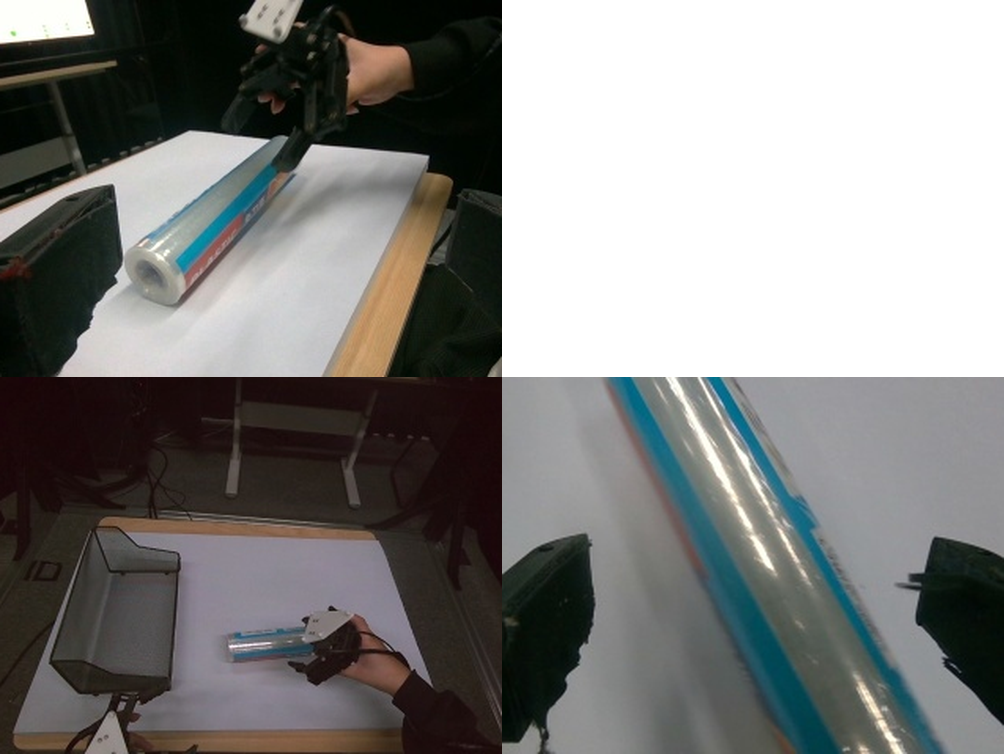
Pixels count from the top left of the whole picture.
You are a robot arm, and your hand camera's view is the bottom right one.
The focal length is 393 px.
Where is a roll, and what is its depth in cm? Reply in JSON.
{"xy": [758, 545], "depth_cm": 15.1}
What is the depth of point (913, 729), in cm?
14.0
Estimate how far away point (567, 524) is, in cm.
19.2
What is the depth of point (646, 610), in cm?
18.8
